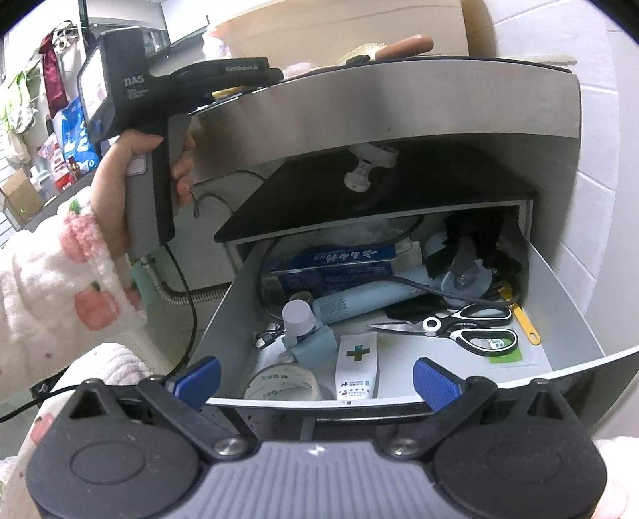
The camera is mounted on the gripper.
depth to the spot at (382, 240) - 13.2 in.
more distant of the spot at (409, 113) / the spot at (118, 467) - The spot at (409, 113).
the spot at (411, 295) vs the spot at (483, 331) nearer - The spot at (483, 331).
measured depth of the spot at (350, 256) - 13.3 in.
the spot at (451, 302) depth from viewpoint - 11.2 in.
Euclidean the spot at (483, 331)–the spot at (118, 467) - 11.5 in.
